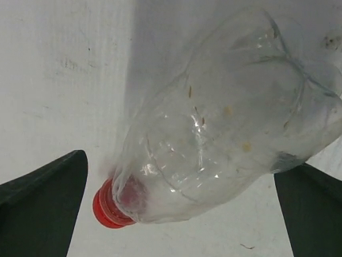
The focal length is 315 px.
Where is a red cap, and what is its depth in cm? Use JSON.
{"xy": [109, 207], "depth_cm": 18.4}
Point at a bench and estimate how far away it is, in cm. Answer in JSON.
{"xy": [14, 24], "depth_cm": 18.2}
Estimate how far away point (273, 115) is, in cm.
12.7
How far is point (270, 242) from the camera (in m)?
0.205
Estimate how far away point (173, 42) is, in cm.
16.2
